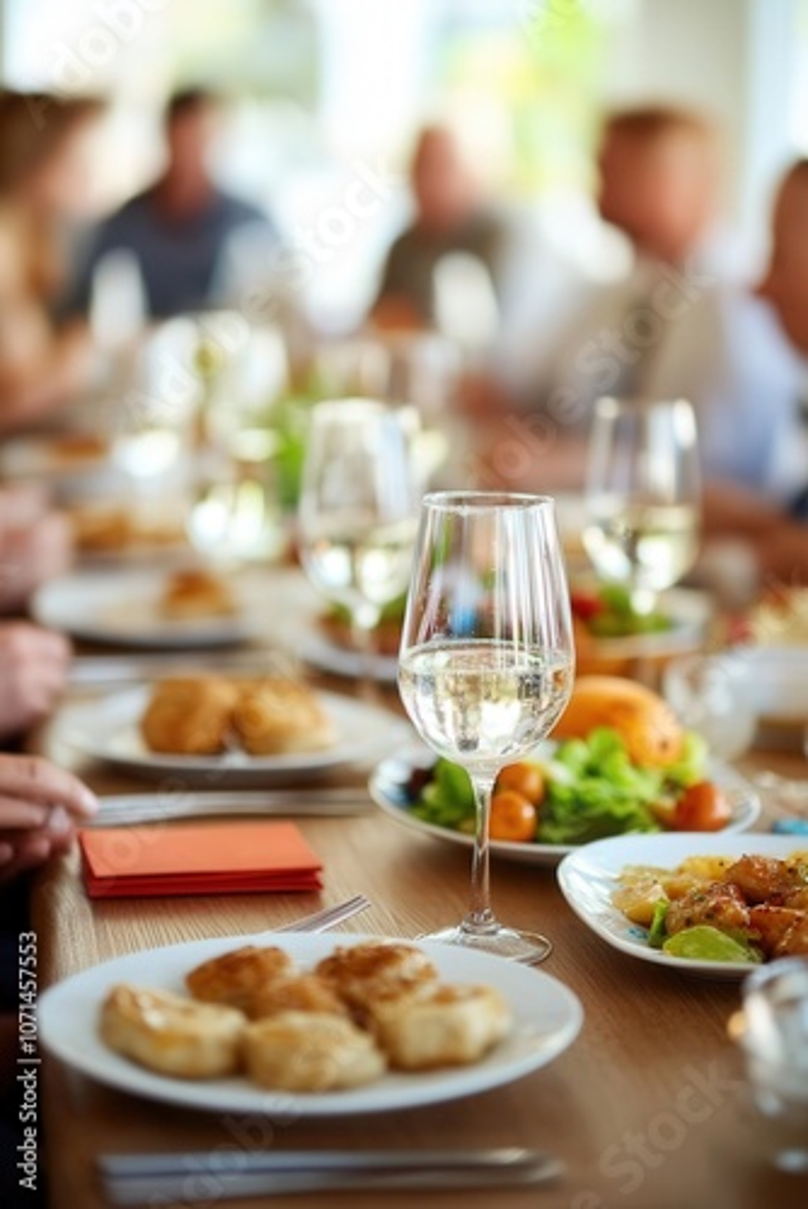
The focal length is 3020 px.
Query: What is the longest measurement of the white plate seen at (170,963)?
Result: 0.24 m.
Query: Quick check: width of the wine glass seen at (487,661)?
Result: 0.08 m.
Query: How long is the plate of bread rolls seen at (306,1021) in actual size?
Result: 0.24 m.
